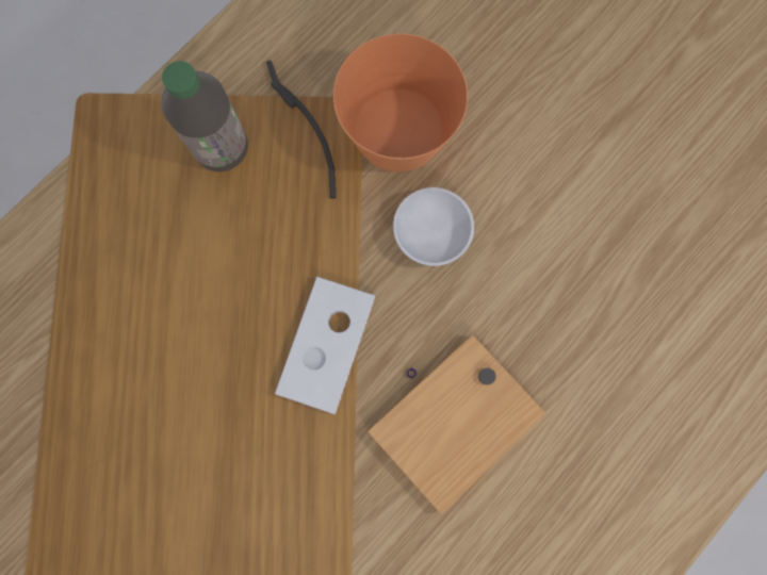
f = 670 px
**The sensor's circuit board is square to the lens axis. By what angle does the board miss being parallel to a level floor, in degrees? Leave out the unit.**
11

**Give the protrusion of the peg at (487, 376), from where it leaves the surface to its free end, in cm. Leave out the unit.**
0.8

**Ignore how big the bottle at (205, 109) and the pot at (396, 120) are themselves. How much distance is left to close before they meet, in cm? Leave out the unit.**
10.0

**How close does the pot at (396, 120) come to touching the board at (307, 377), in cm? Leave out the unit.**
13.3

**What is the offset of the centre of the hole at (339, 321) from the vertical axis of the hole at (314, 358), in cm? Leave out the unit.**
4.5

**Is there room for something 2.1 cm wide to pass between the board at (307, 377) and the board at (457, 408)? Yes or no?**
Yes.

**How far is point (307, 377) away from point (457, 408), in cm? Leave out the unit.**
15.5

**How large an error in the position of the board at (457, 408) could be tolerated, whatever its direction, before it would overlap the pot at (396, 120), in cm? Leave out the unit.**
18.5

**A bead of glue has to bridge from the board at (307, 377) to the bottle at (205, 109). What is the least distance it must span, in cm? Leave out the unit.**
15.5

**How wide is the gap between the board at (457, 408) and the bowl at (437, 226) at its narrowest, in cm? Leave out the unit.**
7.7

